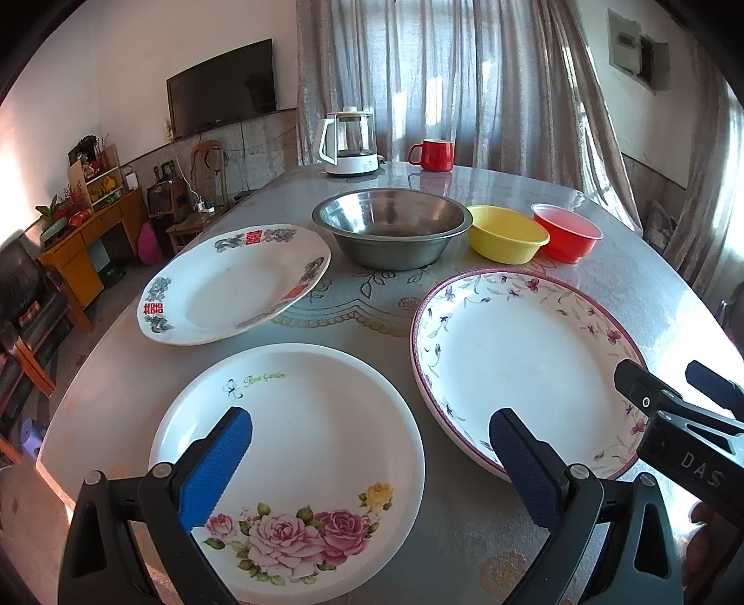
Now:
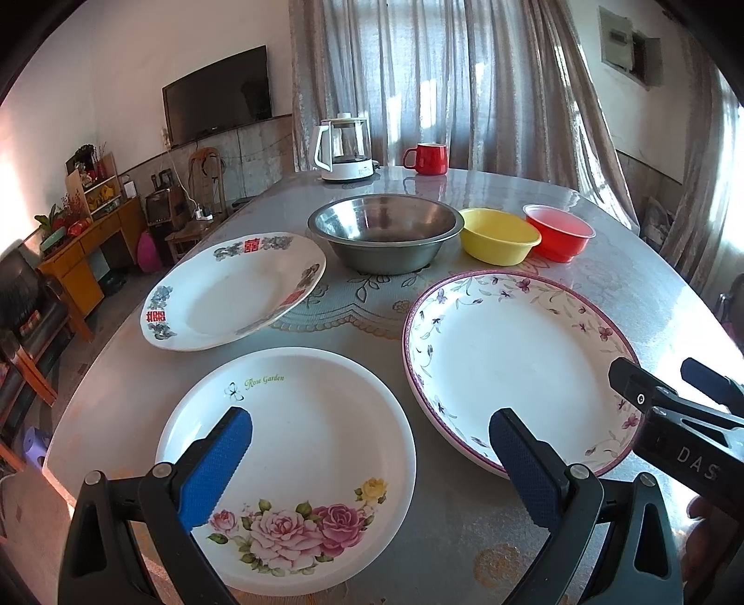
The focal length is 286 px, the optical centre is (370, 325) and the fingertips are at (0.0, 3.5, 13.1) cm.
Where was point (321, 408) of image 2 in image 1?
[324, 408]
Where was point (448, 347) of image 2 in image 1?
[456, 346]
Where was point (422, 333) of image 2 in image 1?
[429, 331]
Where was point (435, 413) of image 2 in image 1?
[445, 415]
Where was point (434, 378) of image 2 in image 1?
[441, 378]
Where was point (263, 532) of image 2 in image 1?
[262, 537]
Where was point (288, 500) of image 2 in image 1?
[289, 505]
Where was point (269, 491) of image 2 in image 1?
[268, 494]
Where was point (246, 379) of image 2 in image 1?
[246, 375]
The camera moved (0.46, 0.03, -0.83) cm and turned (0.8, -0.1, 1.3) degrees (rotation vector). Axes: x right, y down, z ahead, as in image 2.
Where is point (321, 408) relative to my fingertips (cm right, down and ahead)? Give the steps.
Match in image 1: (324, 408)
Lens distortion: small
With the camera's turn undone = (324, 408) rotated by (-0.8, 0.1, -1.3) degrees = (326, 413)
Shift in x = 326 − 321 = 5 px, too small to triangulate
Estimated depth ≈ 17.1 cm
Right of the camera ≈ -3.1 cm
Down from the camera ≈ 5.2 cm
Offset = (right, down, depth) − fingertips = (-3.1, 5.2, 17.1) − (0.0, 3.5, 13.1) = (-3.1, 1.7, 4.0) cm
Between the fingers? no
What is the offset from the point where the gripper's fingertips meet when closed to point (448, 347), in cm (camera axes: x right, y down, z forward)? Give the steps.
Match in image 1: (456, 346)
Lens distortion: small
With the camera's turn undone = (456, 346) rotated by (-0.8, 0.1, -1.3) degrees = (457, 348)
Shift in x = 457 − 448 = 9 px, too small to triangulate
Estimated depth ≈ 21.2 cm
Right of the camera = (x − centre x) × depth / focal length = (448 − 370) × 21.2 / 286 = 5.8 cm
Down from the camera = (y − centre y) × depth / focal length = (347 − 325) × 21.2 / 286 = 1.6 cm
Offset = (right, down, depth) − fingertips = (5.8, 1.6, 21.2) − (0.0, 3.5, 13.1) = (5.8, -1.9, 8.1) cm
Between the fingers? no
